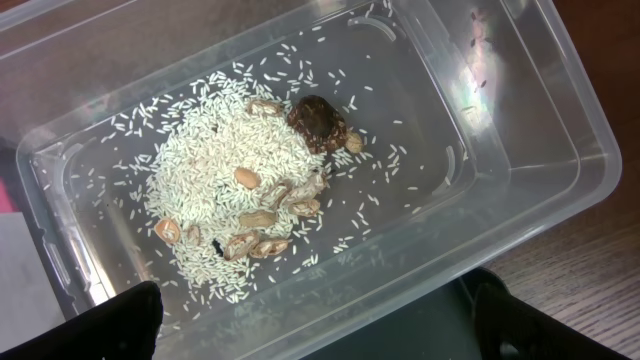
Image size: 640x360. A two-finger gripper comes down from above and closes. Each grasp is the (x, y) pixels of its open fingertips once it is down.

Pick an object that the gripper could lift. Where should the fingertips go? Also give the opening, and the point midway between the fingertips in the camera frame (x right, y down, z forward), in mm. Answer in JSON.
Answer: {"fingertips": [[293, 79], [347, 169]], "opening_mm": 76, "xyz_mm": [2, -40, 234]}

